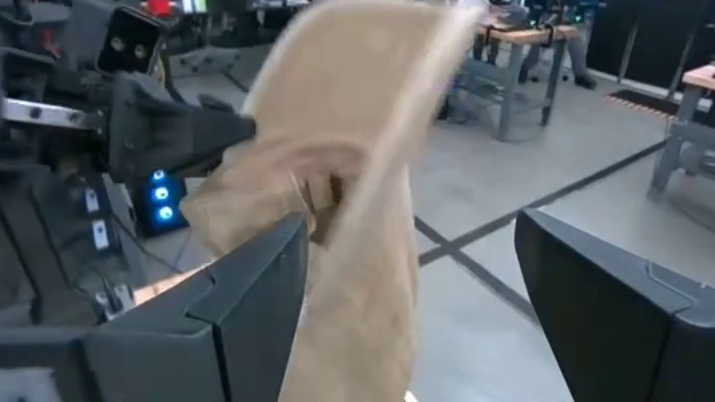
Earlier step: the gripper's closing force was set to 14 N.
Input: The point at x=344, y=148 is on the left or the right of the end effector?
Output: left
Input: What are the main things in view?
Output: Tan fabric item, black gripper jaws, workbenches, grey floor with dark lines
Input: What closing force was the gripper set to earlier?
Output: The gripper's closing force was set to 14 N.
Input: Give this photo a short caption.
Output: Robot handling tan fabric in a workshop
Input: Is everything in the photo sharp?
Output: No, the tan fabric is smeared by motion blur, especially towards its top.
